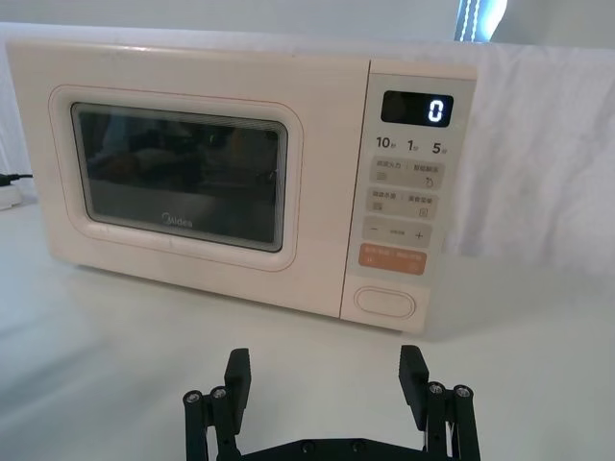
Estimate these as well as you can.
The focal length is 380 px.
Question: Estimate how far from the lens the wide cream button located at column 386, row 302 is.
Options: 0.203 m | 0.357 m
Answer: 0.357 m

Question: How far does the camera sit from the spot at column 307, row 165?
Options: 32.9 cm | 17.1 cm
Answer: 32.9 cm

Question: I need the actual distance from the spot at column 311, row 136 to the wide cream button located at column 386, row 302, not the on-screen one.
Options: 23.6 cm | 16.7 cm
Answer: 16.7 cm

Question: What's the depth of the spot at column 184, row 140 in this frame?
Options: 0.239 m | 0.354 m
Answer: 0.354 m

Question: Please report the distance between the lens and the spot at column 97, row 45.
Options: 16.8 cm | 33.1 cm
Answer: 33.1 cm

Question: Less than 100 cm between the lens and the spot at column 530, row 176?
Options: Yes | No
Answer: Yes

